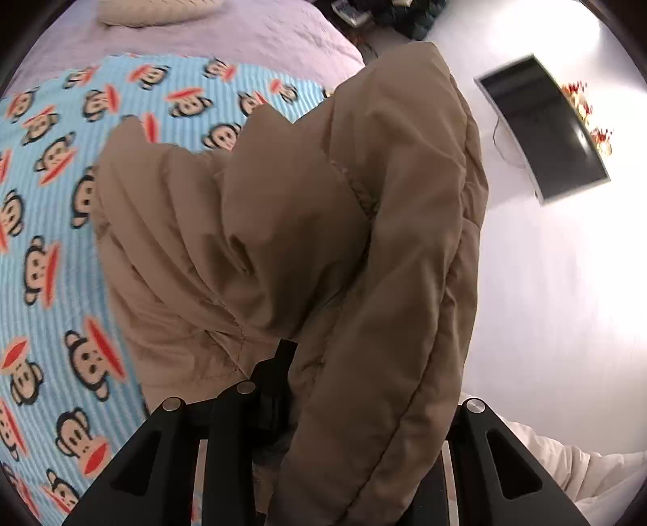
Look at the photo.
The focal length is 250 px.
**Need depth of the surface at (523, 179) from the camera. Measure in centimeters. Round it.**
87 centimeters

**Let me know the depth of the surface at (443, 349). Measure in centimeters. Round it.**
6 centimeters

**Distance from camera to the surface at (419, 347): does it exceed 5 centimeters?**
yes

**What depth would a depth sensor at the camera report for the surface at (524, 351)? Measure in centimeters. Round it.**
99 centimeters

